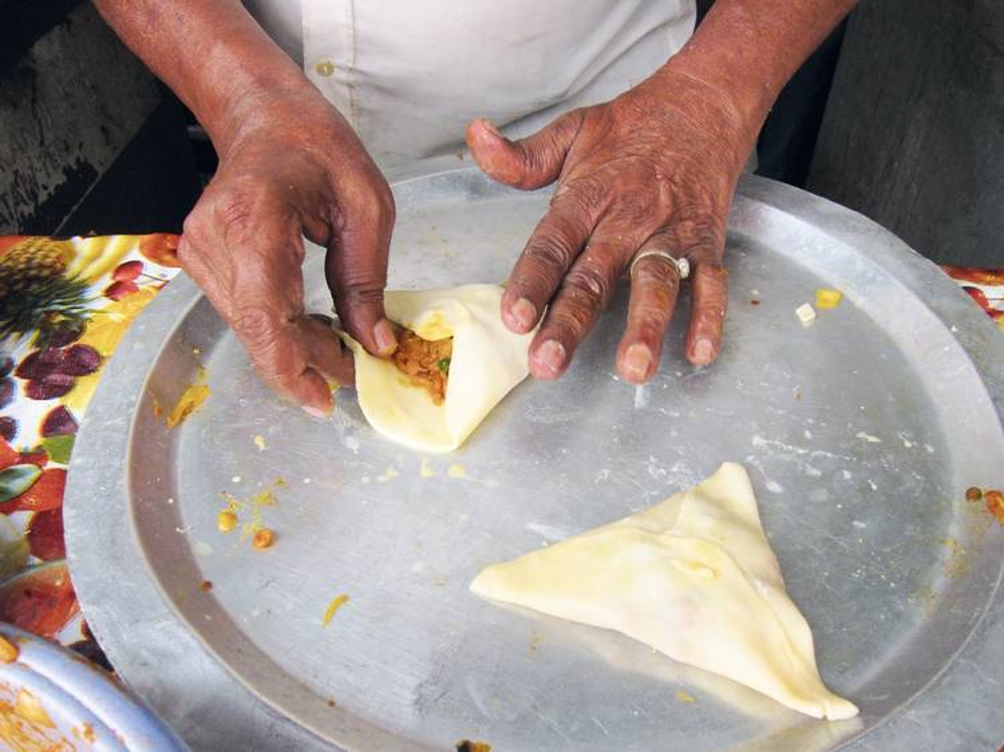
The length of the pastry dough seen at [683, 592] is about 14 cm.
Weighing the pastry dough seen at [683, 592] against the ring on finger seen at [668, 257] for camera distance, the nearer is the pastry dough.
